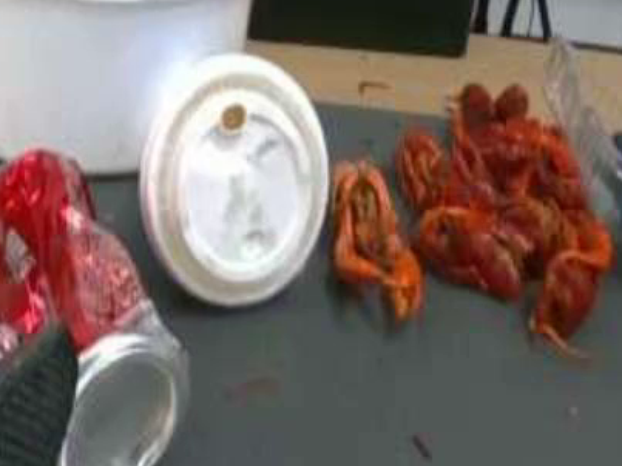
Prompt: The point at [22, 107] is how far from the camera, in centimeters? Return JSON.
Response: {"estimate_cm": 43.3}

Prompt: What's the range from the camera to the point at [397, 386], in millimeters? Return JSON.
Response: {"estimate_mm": 338}

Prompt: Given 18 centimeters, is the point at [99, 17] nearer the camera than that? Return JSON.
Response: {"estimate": false}

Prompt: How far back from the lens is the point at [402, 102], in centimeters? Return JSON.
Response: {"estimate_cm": 64.0}

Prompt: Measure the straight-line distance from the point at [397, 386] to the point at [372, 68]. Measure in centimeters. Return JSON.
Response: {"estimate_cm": 39.8}

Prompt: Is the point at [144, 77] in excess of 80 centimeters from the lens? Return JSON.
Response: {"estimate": false}

